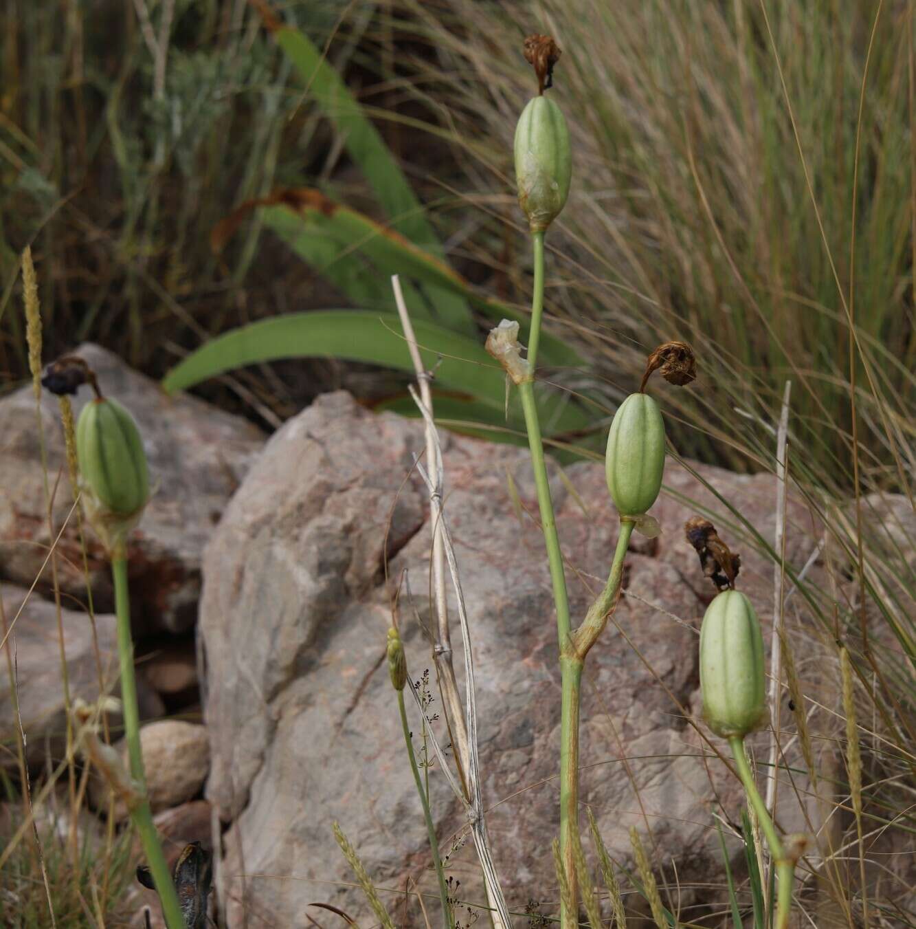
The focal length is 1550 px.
So how far is the thick green stalk at (547, 513) from the ribbed seed capsule at (731, 666)? Answer: The distance is about 92 mm.
Depth to the thick green stalk at (547, 513), please. Answer: Estimated at 570 mm.
What's the depth of the ribbed seed capsule at (731, 666) in this frame? Answer: Depth: 519 mm.
which is deeper the surface at (370, 740) or the surface at (550, 126) Answer: The surface at (370, 740) is further.
Where along the depth axis is the surface at (506, 775), counting from the camera? Answer: Close to 788 mm.
For this image, determine the depth of the surface at (731, 651). Answer: Depth: 520 mm.
